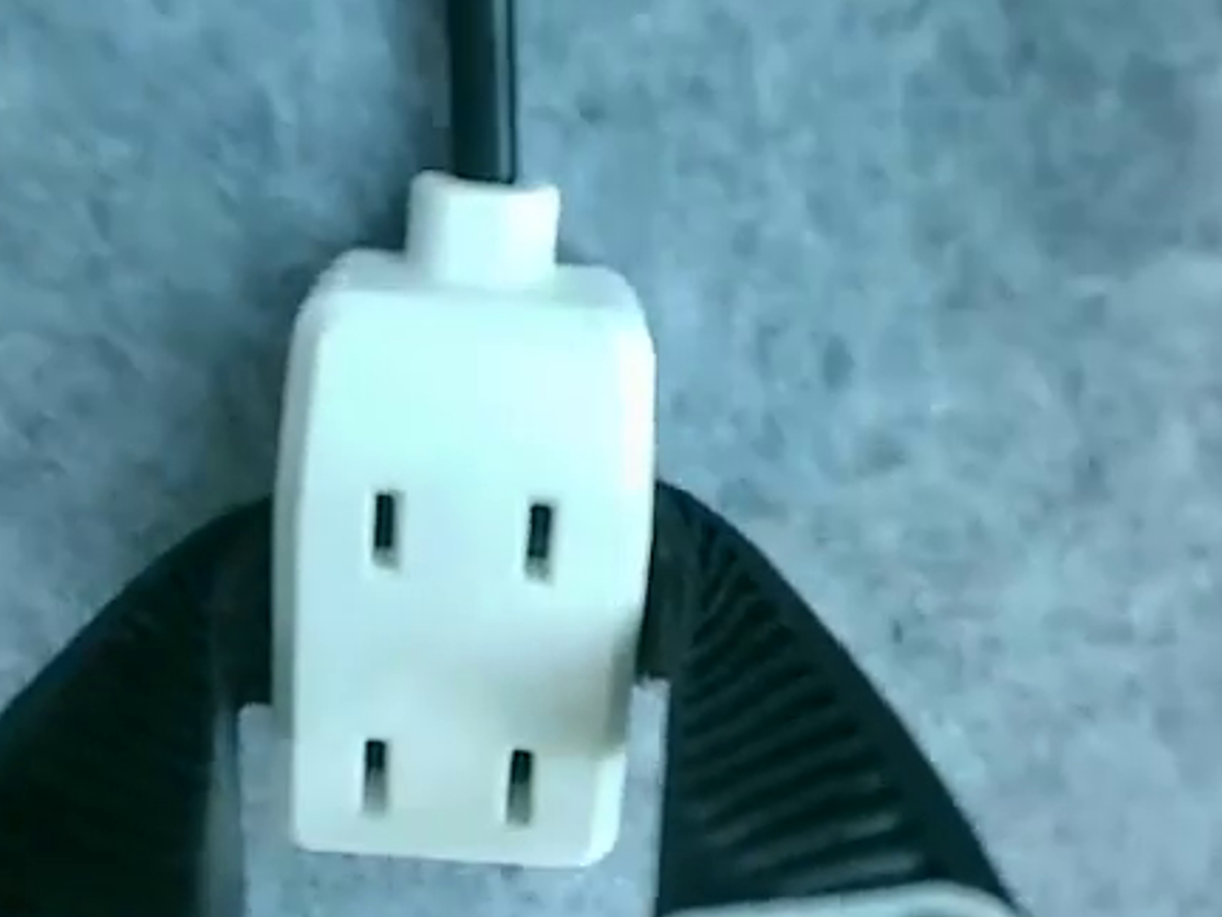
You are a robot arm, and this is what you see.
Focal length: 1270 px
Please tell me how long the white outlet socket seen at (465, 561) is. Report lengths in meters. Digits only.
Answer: 0.058
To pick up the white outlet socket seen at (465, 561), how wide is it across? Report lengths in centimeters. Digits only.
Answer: 3.0
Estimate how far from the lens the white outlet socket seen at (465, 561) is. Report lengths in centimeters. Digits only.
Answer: 10.1
